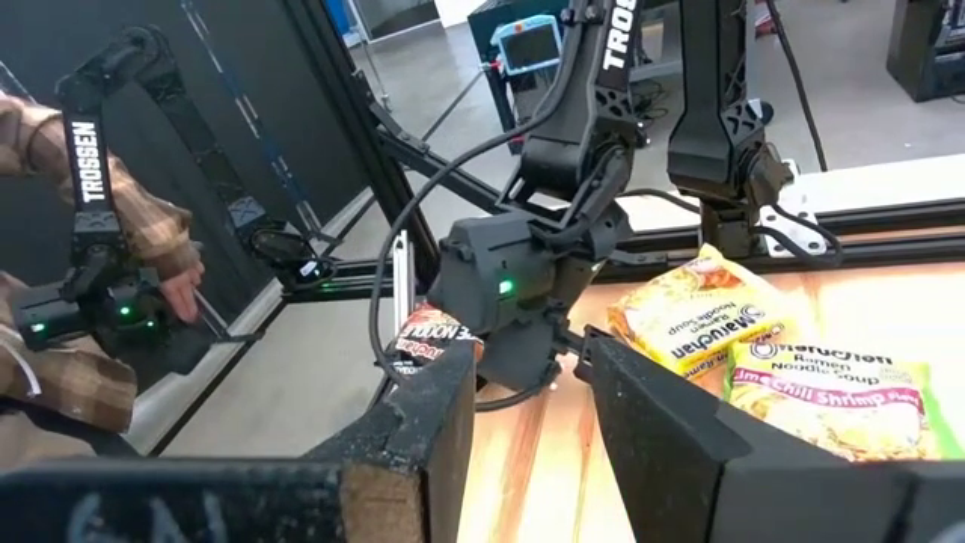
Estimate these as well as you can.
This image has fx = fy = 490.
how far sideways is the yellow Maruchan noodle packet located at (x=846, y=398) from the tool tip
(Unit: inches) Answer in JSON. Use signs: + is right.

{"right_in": 9.7}

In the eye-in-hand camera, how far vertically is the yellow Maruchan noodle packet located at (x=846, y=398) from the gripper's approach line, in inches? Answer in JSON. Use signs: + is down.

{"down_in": 5.8}

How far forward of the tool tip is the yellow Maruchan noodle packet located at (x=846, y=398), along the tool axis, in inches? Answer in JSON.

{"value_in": 7.6}

